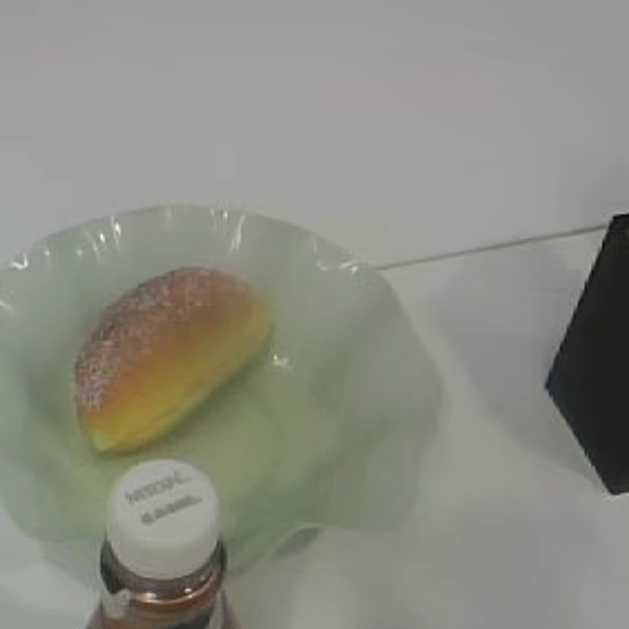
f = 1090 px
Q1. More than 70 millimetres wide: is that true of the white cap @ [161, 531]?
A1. No

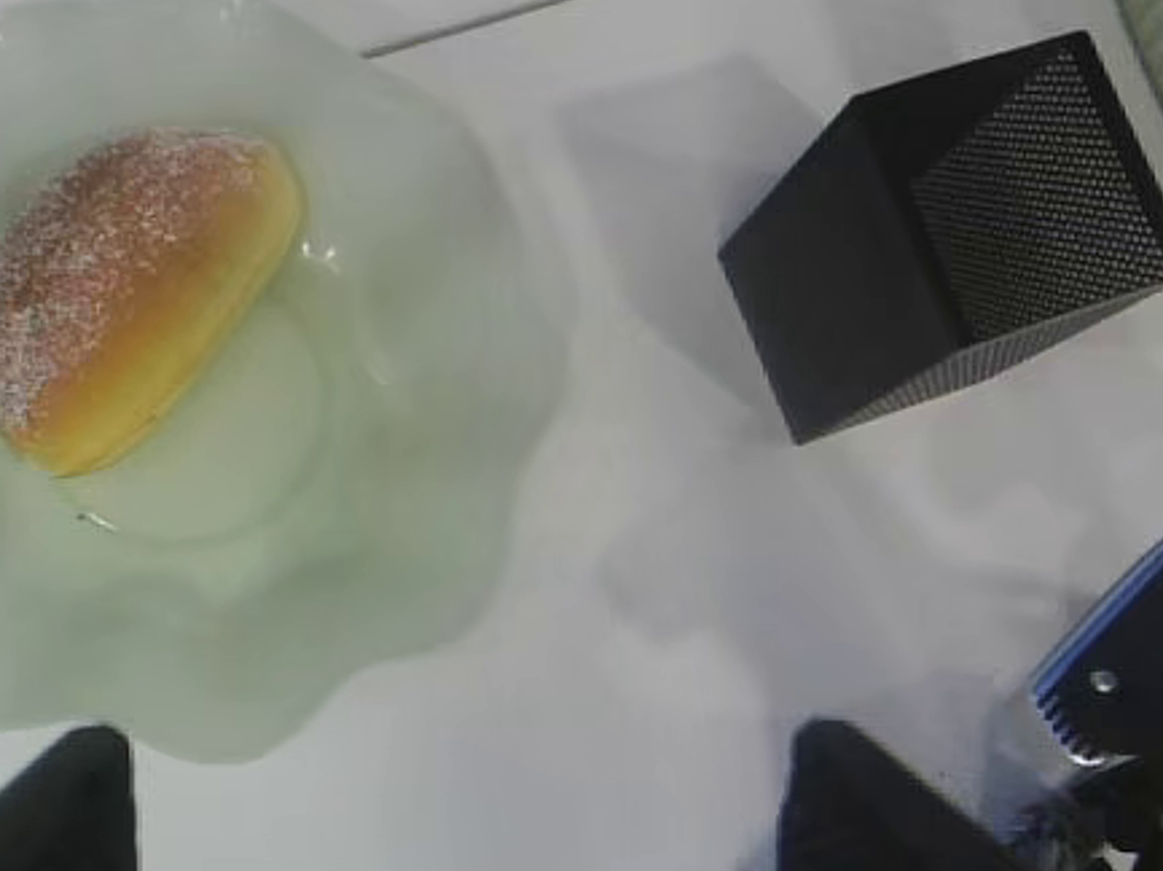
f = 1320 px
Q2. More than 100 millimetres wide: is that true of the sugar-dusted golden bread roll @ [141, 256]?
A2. No

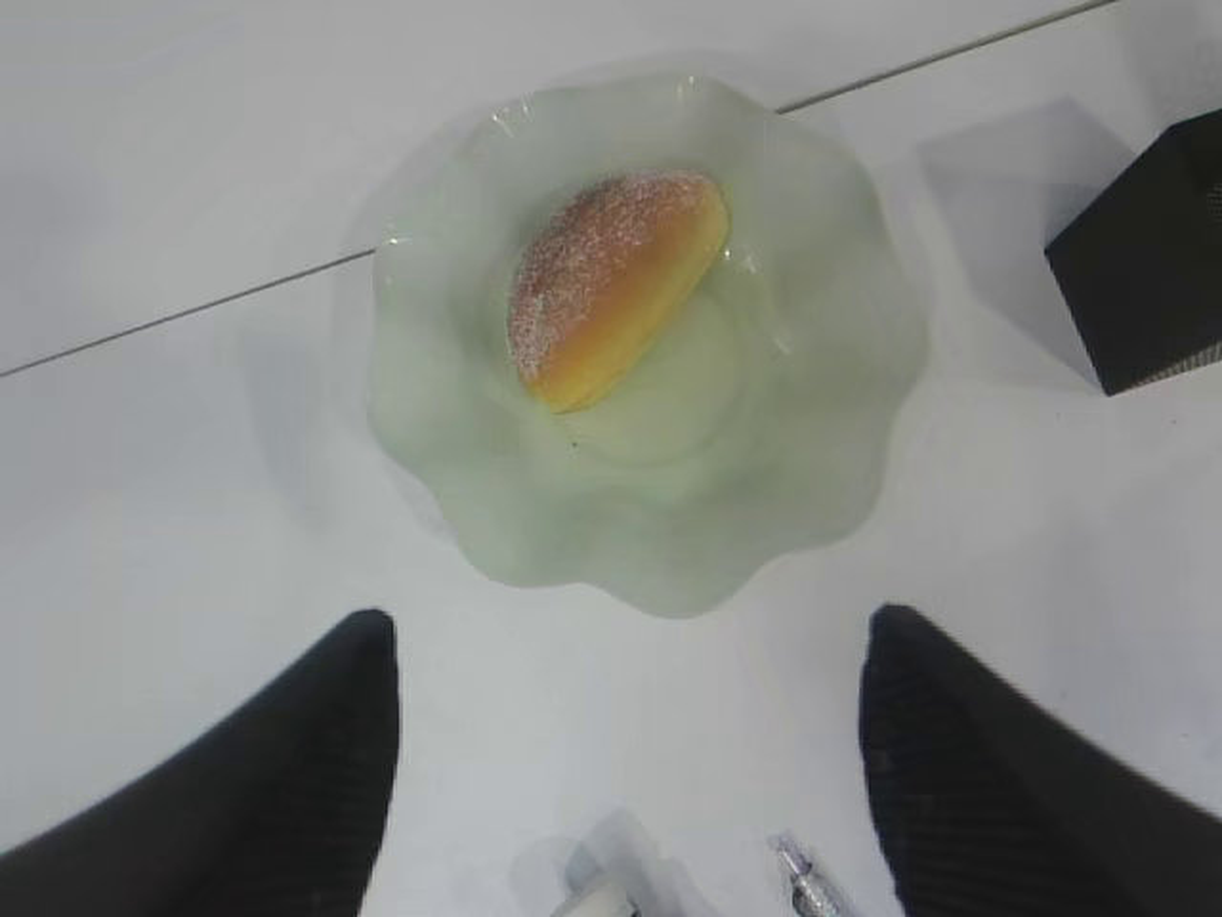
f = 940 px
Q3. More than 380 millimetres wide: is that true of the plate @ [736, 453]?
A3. No

